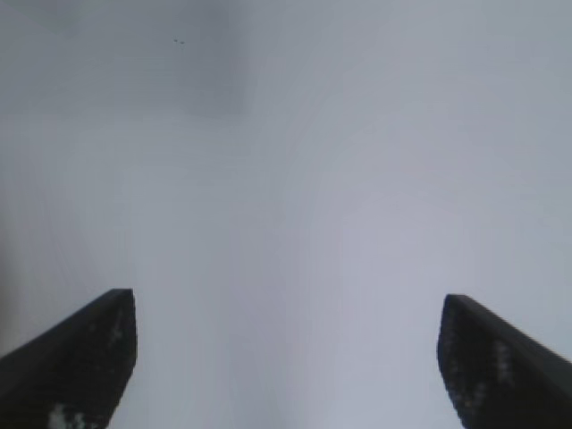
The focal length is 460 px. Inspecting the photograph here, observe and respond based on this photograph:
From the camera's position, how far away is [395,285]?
0.947 feet

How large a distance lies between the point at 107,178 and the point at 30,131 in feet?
0.166

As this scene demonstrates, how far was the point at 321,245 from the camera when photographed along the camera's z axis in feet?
0.937

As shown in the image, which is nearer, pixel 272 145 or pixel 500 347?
pixel 500 347

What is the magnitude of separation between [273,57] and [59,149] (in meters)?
0.138

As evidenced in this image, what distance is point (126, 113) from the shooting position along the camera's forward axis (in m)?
0.271

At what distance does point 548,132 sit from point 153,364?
28.2cm

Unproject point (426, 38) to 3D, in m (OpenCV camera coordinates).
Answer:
(0.080, -0.096, 0.270)

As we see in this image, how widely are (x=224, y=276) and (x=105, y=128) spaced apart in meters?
0.114

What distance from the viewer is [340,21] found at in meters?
0.267

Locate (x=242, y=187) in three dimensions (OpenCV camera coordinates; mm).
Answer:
(-28, -10, 280)

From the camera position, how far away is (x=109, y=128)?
27.3 cm

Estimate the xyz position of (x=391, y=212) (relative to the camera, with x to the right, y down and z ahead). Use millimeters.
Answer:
(63, 5, 283)

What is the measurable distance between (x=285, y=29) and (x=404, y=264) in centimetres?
15.8

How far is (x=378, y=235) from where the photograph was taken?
0.285 m

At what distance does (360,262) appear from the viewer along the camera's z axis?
0.941 feet

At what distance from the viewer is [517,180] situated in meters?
0.282

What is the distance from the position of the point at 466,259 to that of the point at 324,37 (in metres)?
0.160

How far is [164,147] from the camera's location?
10.84 inches

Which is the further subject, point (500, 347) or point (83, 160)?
point (83, 160)
